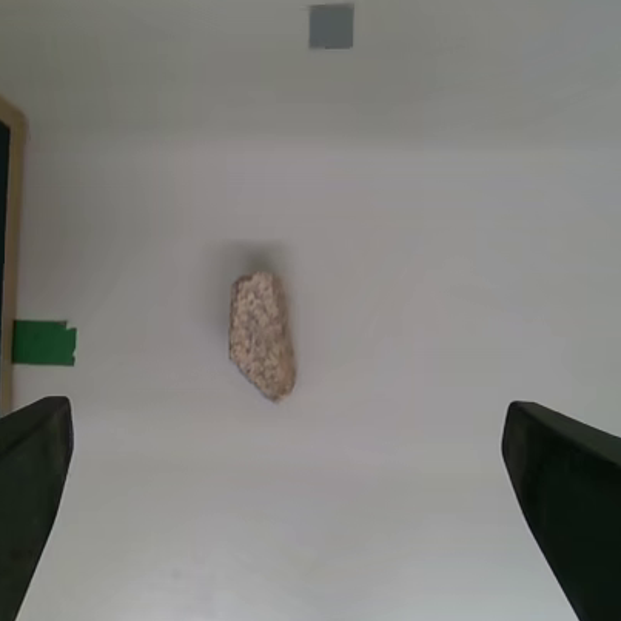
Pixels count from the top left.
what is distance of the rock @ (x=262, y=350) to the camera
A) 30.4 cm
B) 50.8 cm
A
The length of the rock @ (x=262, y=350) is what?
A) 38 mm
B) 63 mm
B
